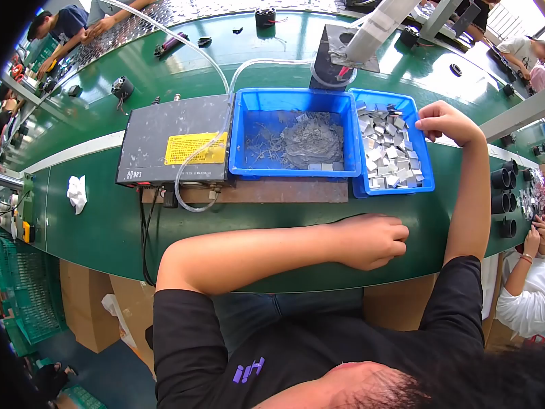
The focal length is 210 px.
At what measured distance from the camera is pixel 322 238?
0.298m

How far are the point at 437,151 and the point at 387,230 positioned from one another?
0.862 ft

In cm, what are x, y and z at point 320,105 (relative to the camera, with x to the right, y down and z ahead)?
(8.1, -17.4, 33.3)

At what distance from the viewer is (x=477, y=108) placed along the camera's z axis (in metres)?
0.354

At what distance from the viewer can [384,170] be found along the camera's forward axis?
33.3cm

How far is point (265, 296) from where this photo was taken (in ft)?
1.744

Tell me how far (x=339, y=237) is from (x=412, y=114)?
287 mm

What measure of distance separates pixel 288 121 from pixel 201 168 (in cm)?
17.4

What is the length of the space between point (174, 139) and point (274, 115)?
182mm

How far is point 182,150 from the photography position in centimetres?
30.2

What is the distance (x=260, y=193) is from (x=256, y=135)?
4.14 inches

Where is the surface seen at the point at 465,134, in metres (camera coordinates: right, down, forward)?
(0.325, -0.122, 0.228)

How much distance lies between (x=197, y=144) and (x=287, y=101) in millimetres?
166

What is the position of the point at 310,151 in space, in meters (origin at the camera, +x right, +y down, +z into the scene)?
(0.061, -0.087, 0.332)

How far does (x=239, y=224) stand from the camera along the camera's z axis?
0.359 meters

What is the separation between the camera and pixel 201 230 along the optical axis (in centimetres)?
35.4

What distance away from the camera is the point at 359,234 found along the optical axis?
296 millimetres

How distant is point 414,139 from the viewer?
320 mm
